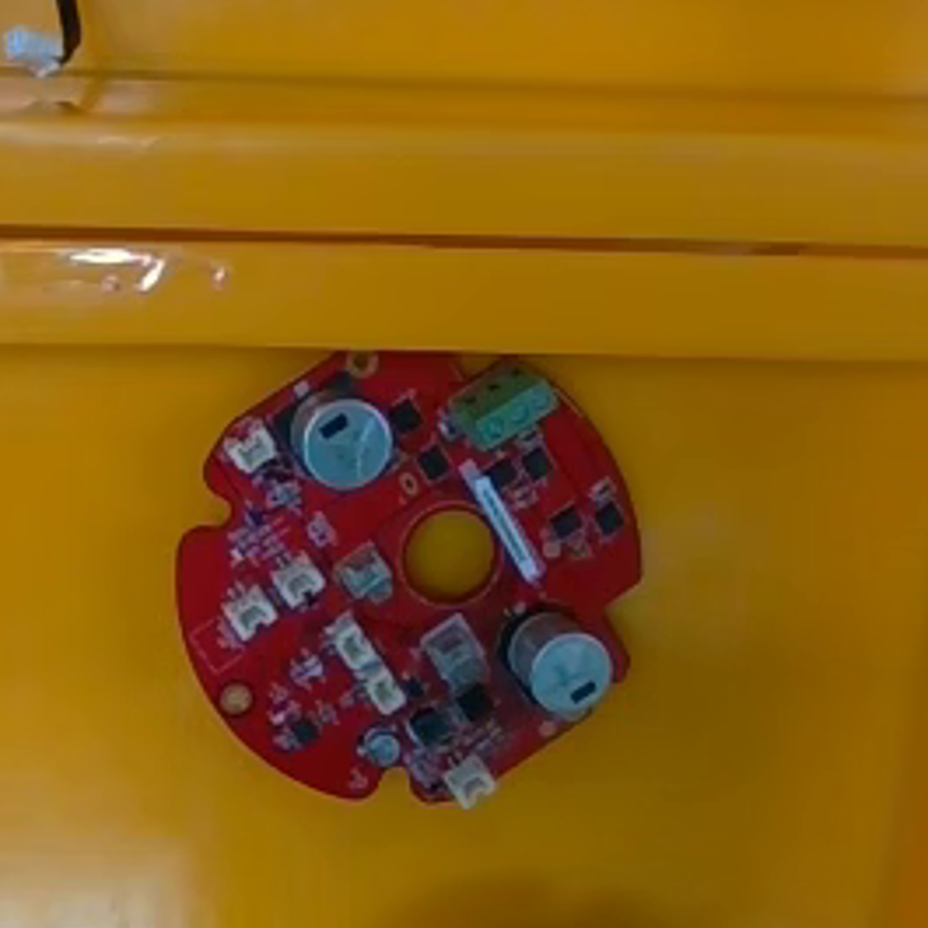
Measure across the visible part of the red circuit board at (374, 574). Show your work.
Real size ≈ 8.8 cm
Opposite edges: (180, 564), (624, 589)
Apparent size = √((624 - 180)² + (589 - 564)²) = 445 px
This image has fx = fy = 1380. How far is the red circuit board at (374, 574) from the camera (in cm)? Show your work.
Distance from the camera = focal length × real size / apparent size = 1380 × 8.8 / 445 = 27.3 cm
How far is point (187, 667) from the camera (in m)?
0.280
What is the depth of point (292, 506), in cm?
25.9
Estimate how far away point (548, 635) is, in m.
0.259
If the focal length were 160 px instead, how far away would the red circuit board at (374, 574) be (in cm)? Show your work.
Distance from the camera = focal length × real size / apparent size = 160 × 8.8 / 445 = 3.2 cm
